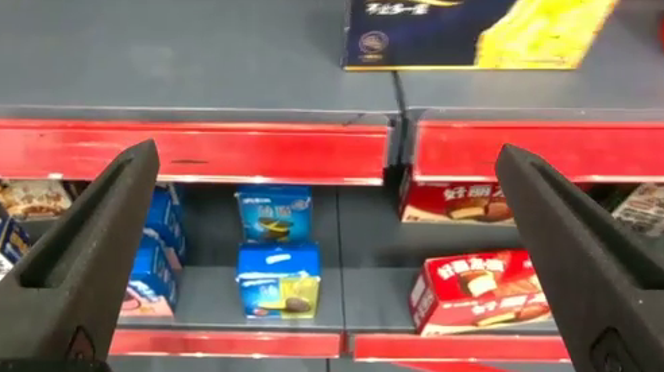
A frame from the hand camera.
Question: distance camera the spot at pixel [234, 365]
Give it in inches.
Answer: 33.3 in

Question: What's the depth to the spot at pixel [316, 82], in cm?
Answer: 28.6 cm

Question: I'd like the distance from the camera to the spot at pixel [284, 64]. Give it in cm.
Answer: 29.8 cm

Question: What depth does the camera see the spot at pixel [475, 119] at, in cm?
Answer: 27.2 cm

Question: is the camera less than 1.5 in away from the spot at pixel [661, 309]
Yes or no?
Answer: No

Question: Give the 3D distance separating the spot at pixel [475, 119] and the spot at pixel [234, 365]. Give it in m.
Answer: 0.746 m

